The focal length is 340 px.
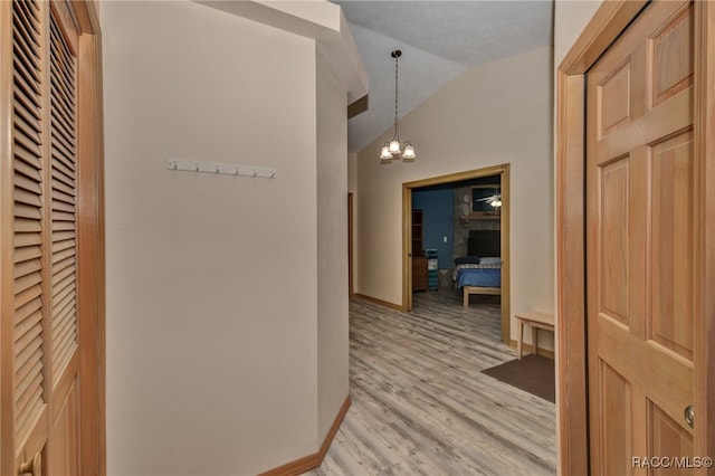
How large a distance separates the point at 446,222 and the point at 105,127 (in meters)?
8.03

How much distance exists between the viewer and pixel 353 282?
21.4 ft

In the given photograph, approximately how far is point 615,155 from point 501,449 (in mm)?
1786

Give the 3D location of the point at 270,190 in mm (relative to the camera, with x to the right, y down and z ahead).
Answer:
(-457, -251, 1780)

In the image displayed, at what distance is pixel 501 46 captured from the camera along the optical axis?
3531 millimetres

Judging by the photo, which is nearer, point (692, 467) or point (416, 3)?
point (692, 467)

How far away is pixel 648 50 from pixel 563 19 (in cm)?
61

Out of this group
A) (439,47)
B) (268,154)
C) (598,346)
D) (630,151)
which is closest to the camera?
(630,151)

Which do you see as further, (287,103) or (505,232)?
(505,232)

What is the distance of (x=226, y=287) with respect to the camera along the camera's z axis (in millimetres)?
1669

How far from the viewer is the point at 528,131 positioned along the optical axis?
11.8ft

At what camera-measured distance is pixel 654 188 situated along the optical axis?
100 cm

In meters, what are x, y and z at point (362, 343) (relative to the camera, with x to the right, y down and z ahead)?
(0.06, 1.25, 3.98)

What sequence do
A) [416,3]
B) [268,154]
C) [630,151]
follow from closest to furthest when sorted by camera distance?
[630,151], [268,154], [416,3]

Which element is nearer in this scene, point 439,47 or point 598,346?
point 598,346

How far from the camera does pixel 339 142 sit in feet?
7.80

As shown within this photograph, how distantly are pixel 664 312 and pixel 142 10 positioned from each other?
2232mm

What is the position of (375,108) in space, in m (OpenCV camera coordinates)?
(0.27, -1.87, 4.88)

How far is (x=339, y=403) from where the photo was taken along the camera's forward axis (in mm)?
2342

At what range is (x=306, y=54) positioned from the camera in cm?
186

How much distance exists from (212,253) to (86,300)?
0.51 metres

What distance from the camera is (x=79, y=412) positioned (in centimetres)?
129

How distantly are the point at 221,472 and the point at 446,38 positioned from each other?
4.00 m
